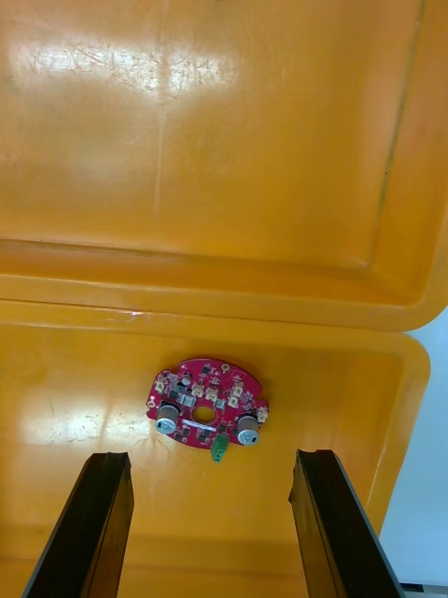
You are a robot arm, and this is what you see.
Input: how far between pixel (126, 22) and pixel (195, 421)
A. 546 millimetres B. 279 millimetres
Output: B. 279 millimetres
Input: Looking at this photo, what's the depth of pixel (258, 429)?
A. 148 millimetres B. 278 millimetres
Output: B. 278 millimetres
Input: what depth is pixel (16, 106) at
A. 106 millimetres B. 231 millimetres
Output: B. 231 millimetres
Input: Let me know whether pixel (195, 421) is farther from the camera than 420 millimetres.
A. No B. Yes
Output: A. No
